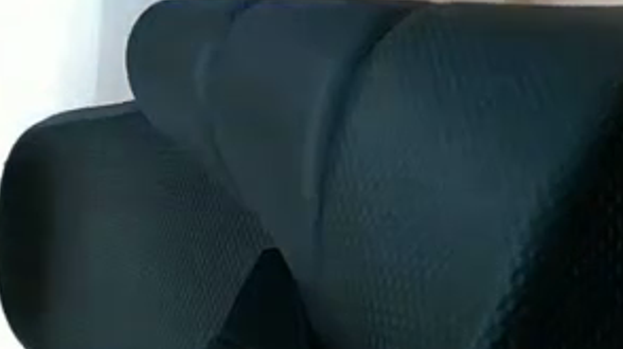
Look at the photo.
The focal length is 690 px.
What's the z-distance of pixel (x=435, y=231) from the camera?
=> Depth: 0.074 metres.
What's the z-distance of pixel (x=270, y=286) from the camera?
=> Depth: 0.090 metres.
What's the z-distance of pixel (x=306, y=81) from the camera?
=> Depth: 0.093 metres.
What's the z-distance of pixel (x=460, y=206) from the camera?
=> Depth: 0.073 metres.
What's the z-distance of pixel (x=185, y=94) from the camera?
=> Depth: 0.121 metres.
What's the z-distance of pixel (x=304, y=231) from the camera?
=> Depth: 0.088 metres.
